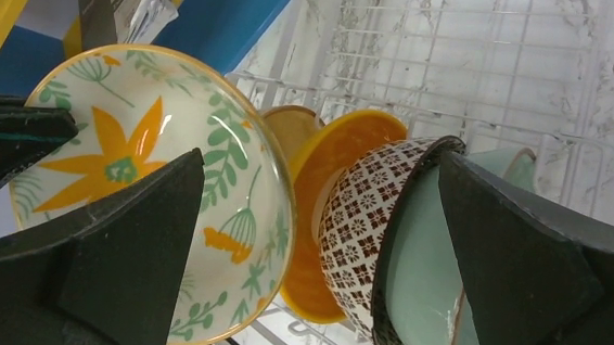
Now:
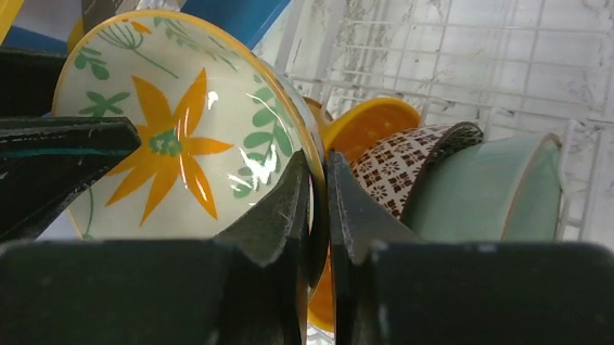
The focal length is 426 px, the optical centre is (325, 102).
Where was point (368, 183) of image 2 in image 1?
[359, 192]
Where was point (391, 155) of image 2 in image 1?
[380, 166]
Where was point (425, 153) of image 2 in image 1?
[411, 165]
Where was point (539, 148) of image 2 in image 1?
[514, 161]
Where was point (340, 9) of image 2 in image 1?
[334, 16]
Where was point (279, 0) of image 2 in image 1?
[274, 5]
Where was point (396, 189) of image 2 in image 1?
[384, 198]
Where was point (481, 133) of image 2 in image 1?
[464, 145]
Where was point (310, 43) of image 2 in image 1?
[304, 49]
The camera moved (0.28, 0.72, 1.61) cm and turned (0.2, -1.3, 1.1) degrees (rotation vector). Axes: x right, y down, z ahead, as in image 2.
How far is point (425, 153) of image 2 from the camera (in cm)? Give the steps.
Same point in image 1: (411, 165)
Lens distortion: small
Corrected for the turn = (411, 165) rotated by (-0.2, 1.3, -1.1) degrees = (422, 165)
Parallax in y = 165 - 153 = 12 px
Pixels from centre = 165 - 102 = 63 px
Depth = (focal length · move down - pixels from centre · move ahead) / parallax = (426 · 0.72 - 63 · 1.61) / 12 = (306.72 - 101.43) / 12 = 205.29 / 12 = 17.1 cm
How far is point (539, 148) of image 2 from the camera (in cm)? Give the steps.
Same point in image 1: (514, 161)
Lens distortion: small
Corrected for the turn = (514, 161) rotated by (-0.2, 1.3, -1.1) degrees = (527, 159)
Parallax in x = 527 - 539 = -12 px
Pixels from centre = 527 - 325 = 202 px
Depth = (focal length · move right - pixels from centre · move ahead) / parallax = (426 · 0.28 - 202 · 1.61) / (-12) = (119.28 - 325.22) / (-12) = -205.94 / (-12) = 17.2 cm
